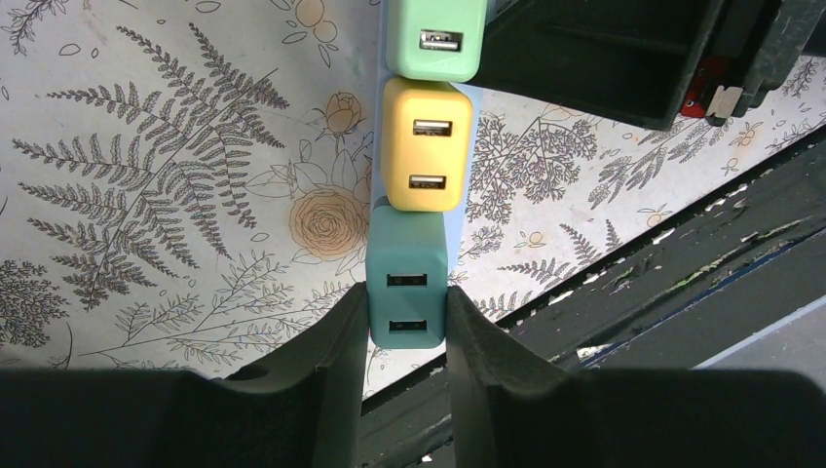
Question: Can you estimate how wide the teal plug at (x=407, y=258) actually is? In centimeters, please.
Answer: roughly 2.5 cm

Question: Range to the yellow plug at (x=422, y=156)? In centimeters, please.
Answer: roughly 13.6 cm

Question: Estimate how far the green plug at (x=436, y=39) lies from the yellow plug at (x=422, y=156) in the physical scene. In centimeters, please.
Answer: roughly 3.5 cm

